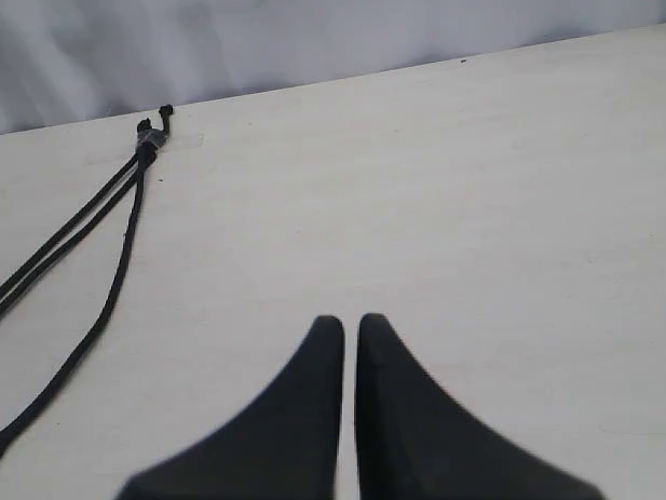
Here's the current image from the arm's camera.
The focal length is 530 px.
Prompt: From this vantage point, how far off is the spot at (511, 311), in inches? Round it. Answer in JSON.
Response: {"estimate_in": 14}

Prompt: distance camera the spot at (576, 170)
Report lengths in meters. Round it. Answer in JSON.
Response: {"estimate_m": 0.45}

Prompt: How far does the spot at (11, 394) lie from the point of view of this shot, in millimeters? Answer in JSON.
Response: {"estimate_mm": 362}

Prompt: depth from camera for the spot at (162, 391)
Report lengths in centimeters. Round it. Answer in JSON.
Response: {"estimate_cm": 34}

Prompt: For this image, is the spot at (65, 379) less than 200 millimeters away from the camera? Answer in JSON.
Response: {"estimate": false}

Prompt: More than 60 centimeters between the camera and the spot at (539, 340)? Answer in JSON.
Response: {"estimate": false}

